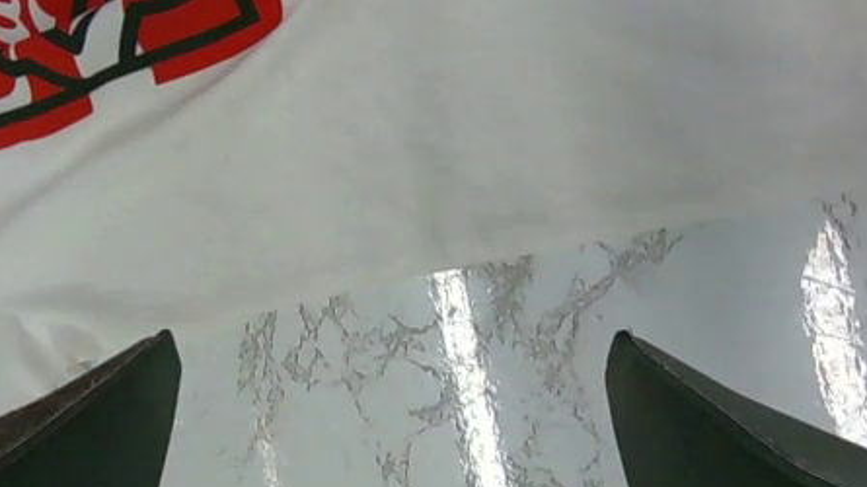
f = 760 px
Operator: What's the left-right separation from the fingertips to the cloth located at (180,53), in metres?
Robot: left 0.091 metres
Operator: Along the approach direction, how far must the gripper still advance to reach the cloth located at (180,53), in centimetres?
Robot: approx. 19.5 centimetres
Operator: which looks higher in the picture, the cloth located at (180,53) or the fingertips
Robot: the cloth located at (180,53)
